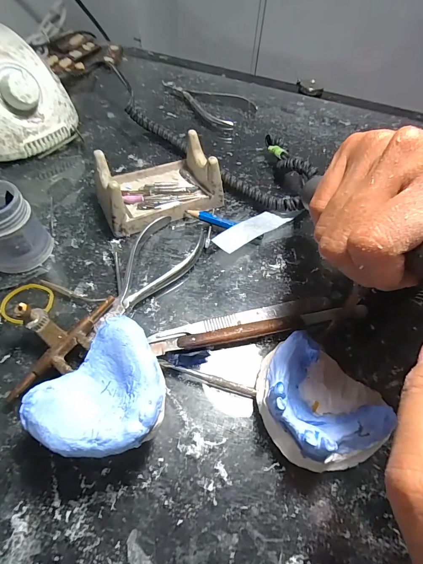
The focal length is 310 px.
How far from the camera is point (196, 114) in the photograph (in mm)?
357

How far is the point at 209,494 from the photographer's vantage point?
15.5 centimetres

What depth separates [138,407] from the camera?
5.29 inches

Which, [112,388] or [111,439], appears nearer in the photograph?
[111,439]

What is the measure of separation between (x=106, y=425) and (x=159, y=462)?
0.05m

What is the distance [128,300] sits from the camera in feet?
0.68

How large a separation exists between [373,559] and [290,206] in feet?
0.75

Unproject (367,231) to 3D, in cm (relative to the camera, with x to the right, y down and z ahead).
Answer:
(5.6, -1.8, 11.0)

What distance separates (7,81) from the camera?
0.25 m

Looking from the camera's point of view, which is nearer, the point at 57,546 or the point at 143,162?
the point at 57,546

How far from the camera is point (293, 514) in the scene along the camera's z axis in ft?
0.50

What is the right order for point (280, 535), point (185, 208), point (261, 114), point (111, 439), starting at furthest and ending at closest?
point (261, 114), point (185, 208), point (280, 535), point (111, 439)

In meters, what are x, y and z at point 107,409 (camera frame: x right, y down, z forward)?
(-0.049, 0.060, 0.144)

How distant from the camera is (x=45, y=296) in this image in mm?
215

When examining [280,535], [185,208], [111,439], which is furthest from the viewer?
[185,208]

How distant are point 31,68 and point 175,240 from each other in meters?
0.20

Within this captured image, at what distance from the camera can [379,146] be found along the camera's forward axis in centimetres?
13.1

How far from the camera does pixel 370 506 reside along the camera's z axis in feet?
0.51

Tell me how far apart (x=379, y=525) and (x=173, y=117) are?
395 millimetres

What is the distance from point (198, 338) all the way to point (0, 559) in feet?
0.44

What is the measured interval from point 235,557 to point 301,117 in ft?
1.36

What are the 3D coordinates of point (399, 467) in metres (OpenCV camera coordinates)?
(0.045, 0.044, 0.073)

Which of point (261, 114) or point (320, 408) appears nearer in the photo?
point (320, 408)
